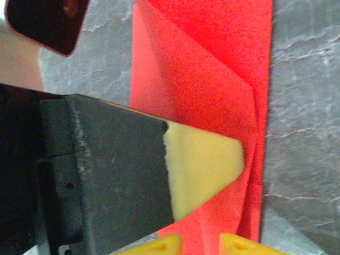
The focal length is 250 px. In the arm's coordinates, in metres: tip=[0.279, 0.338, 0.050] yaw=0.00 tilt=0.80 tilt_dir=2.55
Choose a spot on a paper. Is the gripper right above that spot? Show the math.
Paper: pixel (211, 83)
Spot straight below the gripper: (242, 225)
Gap right in the image ≈ -0.017 m
Gap up in the image ≈ 0.067 m
Image right, in the arm's axes = (cos(yaw), sin(yaw)) = (cos(0.00), sin(0.00)) = (1.000, 0.000)
Image up, in the arm's axes = (-sin(yaw), cos(yaw)) = (0.000, 1.000)
Move = gap right × image right + gap up × image up = -0.017 × (1.000, 0.000) + 0.067 × (0.000, 1.000) = (-0.017, 0.067) m
Target = tip + move = (0.279, 0.338) + (-0.017, 0.067) = (0.262, 0.405) m
Length of the move = √((-0.017)² + 0.067²) = 0.069 m
Lined up (within 0.02 m)? 0.069 ≥ 0.02, so no
